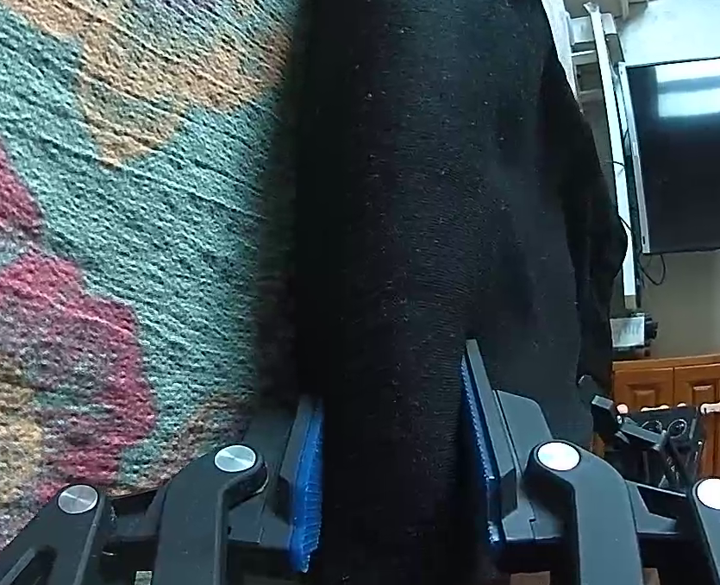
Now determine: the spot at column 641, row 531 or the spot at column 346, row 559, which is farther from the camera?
The spot at column 346, row 559
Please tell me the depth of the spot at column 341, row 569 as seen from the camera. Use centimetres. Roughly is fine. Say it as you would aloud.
Ten centimetres
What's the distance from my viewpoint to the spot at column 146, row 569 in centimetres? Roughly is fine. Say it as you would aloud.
Seven centimetres
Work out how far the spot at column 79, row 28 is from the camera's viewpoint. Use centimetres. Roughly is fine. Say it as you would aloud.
Eight centimetres
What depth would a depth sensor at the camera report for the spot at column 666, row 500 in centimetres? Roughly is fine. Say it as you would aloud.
Seven centimetres
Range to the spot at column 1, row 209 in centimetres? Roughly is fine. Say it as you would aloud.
Seven centimetres
